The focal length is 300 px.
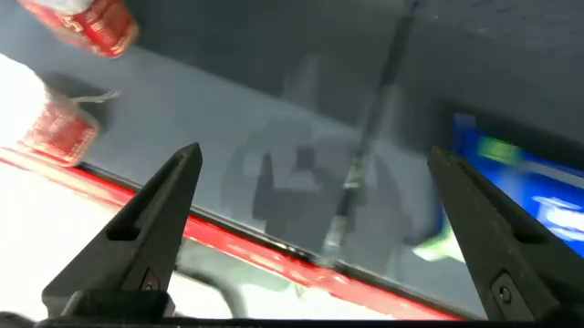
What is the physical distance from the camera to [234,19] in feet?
1.133

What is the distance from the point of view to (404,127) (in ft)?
1.008

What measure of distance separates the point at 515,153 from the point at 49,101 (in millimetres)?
376

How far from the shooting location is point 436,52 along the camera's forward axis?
0.336m

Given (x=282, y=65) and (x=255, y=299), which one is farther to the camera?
(x=282, y=65)

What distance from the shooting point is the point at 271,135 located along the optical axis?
0.992ft

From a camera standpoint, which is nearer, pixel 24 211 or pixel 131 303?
pixel 131 303

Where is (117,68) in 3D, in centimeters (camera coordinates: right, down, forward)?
(-18.8, -10.2, 32.4)

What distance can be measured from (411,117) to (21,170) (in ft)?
1.327

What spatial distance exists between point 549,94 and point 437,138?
0.141 m

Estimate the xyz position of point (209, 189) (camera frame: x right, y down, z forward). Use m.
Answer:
(-0.077, 0.027, 0.285)

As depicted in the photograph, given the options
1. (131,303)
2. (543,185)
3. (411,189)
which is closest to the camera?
(131,303)

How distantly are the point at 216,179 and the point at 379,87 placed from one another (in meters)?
0.197

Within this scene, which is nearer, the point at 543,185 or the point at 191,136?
the point at 543,185

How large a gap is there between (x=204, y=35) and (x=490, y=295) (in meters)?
0.349

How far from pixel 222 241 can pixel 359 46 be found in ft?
0.843

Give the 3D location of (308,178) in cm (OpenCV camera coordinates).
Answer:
(1.8, 1.6, 28.9)

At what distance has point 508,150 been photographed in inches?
9.76

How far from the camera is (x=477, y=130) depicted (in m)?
0.265

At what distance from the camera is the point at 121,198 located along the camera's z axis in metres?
0.287

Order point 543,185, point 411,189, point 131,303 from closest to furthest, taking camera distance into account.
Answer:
point 131,303
point 543,185
point 411,189

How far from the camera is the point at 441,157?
115mm

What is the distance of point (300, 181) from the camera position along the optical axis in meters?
0.288
